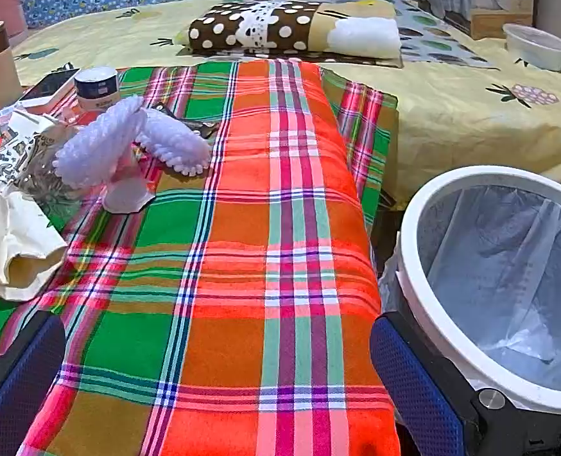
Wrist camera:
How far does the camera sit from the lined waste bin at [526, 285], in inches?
14.5 in
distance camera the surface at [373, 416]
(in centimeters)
17.8 cm
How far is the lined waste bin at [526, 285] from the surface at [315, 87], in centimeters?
35.1 cm
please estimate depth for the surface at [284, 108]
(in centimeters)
40.4 cm
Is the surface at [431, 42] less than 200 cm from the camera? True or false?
True
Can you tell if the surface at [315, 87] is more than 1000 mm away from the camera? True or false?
False
